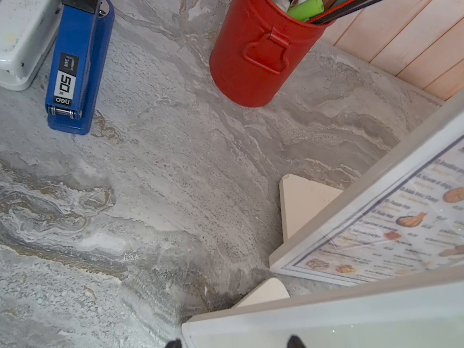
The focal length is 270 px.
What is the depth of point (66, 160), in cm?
23.5
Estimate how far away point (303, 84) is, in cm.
37.1
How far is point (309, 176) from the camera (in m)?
0.33
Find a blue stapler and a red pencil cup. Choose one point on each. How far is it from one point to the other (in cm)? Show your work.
Blue stapler: at (88, 9), depth ≈ 22.5 cm
Red pencil cup: at (263, 41), depth ≈ 24.1 cm
Difference across the image ≈ 14.7 cm
Depth difference = 24.1 − 22.5 = 1.6 cm
Distance = √(difference across the image² + depth difference²) = √(14.7² + 1.6²) = 14.8 cm
